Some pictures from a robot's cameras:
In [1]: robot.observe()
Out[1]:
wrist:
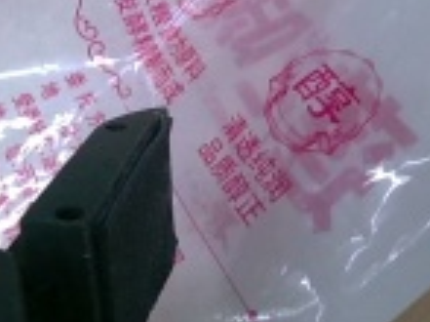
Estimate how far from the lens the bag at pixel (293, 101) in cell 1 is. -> Roughly 103 mm from the viewpoint.
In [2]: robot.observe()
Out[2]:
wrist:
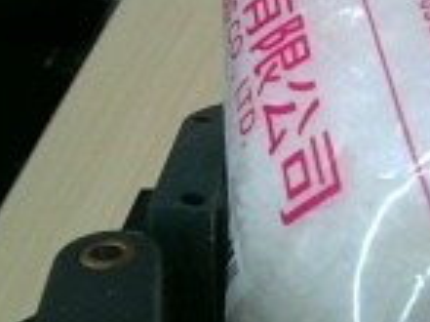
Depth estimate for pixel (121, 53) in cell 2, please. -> Roughly 447 mm from the viewpoint.
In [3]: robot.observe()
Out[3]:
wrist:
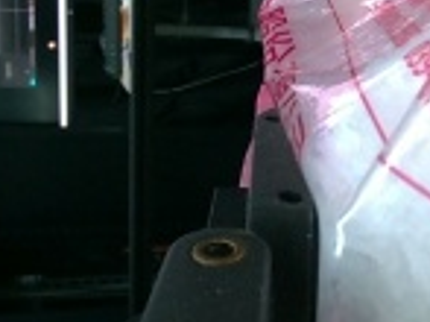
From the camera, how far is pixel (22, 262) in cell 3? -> Pixel (22, 262) in cell 3 sits about 1830 mm away.
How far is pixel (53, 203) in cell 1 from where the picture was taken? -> Around 73 mm.
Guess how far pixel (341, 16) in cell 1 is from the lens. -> About 106 mm from the camera.
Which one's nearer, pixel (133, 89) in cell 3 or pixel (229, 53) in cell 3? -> Pixel (133, 89) in cell 3 is closer.
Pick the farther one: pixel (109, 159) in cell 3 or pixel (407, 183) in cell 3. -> Pixel (109, 159) in cell 3 sits farther back.
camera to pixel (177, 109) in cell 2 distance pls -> 361 mm from the camera.
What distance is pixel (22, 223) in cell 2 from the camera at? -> That's 457 mm.
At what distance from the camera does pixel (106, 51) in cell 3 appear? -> It's 1585 mm away.
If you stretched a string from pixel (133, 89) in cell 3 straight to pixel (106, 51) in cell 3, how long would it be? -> Around 381 mm.
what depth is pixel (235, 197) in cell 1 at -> Pixel (235, 197) in cell 1 sits about 102 mm away.
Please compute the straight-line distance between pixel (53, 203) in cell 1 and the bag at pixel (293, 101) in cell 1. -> I'd say 45 mm.
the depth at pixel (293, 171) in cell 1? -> Around 99 mm.
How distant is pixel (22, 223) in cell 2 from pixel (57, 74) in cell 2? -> Best guess: 1261 mm.
